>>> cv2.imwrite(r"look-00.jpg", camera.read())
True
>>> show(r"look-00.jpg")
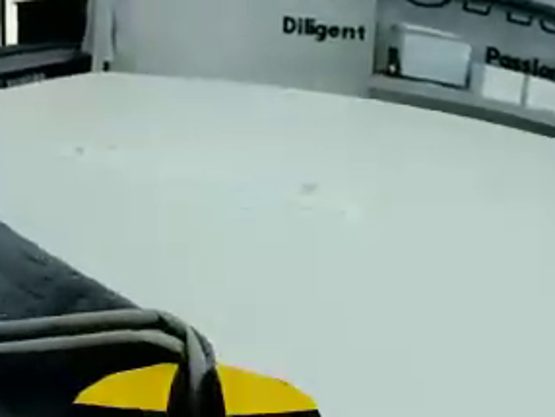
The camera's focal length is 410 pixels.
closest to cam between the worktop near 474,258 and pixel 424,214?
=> The worktop near 474,258
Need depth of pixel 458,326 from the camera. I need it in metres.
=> About 0.195 m
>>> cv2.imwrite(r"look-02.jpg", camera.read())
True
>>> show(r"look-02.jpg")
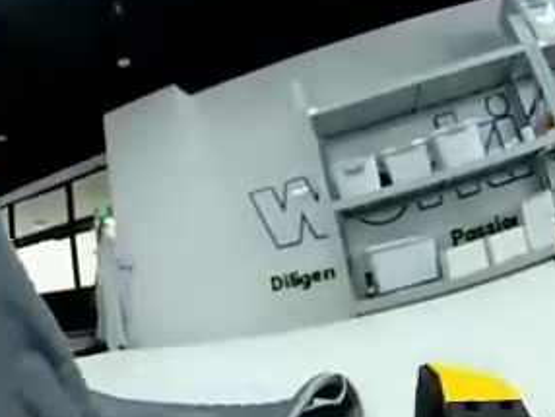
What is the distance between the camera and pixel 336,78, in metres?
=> About 2.968 m
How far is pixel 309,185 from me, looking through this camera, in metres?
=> About 2.912 m
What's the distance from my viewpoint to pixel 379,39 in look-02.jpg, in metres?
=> About 2.922 m
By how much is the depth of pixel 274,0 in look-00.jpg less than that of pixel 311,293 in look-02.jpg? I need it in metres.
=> 0.448 m
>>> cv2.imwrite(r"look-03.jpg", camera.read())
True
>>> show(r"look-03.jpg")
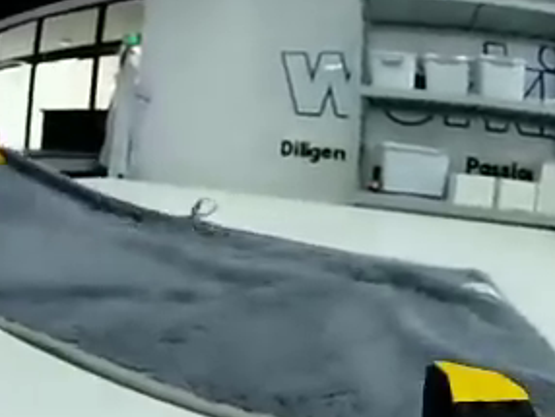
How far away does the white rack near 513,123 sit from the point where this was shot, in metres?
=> About 2.382 m
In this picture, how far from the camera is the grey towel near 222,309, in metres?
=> About 0.283 m
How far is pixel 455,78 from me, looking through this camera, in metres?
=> About 2.077 m
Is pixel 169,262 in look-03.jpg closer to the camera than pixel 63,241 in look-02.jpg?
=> Yep
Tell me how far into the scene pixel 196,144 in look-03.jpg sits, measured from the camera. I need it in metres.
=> About 2.947 m
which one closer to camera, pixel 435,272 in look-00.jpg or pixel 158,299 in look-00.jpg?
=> Pixel 158,299 in look-00.jpg
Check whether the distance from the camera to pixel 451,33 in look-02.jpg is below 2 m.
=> Nope
